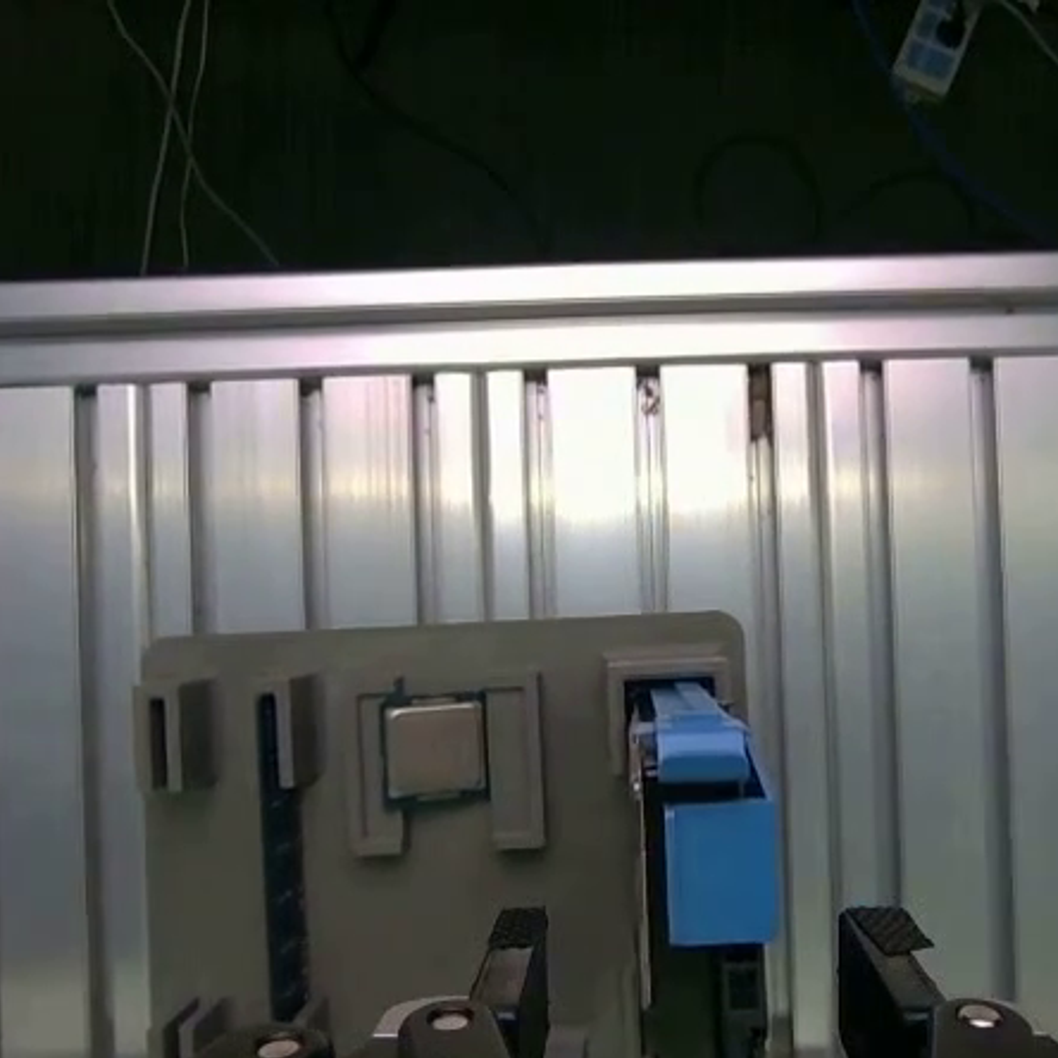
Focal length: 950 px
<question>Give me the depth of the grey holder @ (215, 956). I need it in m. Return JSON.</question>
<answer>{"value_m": 0.323}</answer>
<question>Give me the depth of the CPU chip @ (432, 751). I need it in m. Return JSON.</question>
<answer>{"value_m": 0.315}</answer>
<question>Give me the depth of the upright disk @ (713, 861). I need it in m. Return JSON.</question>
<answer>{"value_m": 0.175}</answer>
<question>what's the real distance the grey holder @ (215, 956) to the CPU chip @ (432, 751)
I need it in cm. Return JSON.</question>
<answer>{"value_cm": 10.6}</answer>
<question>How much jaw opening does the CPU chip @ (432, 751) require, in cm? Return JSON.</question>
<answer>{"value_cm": 3.3}</answer>
